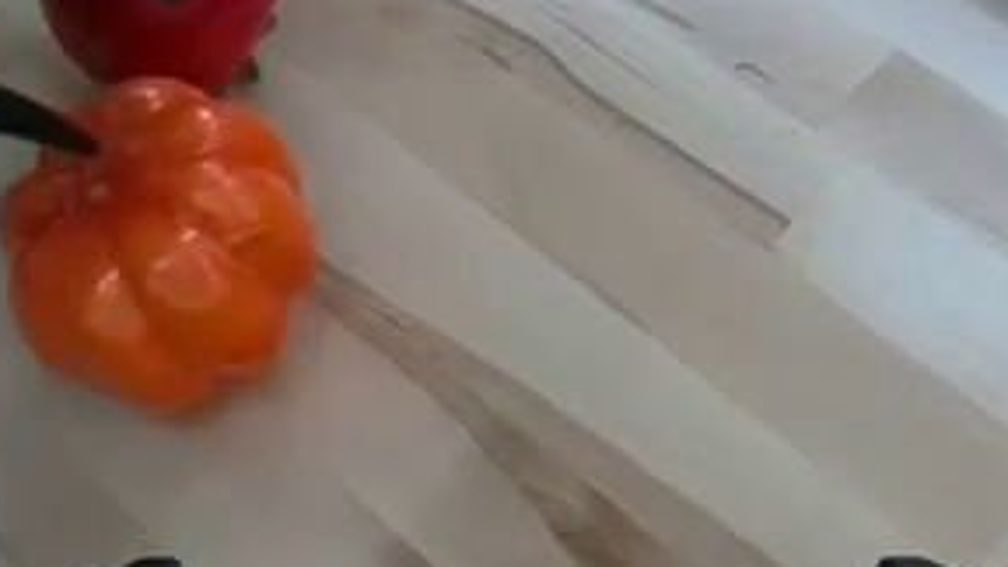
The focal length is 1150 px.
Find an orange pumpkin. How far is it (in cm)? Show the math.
Position in the image: (155, 229)
Edges: (96, 384), (212, 102)
Apparent size = √((212 - 96)² + (384 - 102)²) = 305 px
Physical size ≈ 7.3 cm
Distance from the camera = focal length × physical size / apparent size = 1150 × 7.3 / 305 = 27.5 cm
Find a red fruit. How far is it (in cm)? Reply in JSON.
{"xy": [131, 33], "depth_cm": 31.7}
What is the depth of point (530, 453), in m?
0.304
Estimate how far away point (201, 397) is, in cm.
28.7
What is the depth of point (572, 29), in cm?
36.1
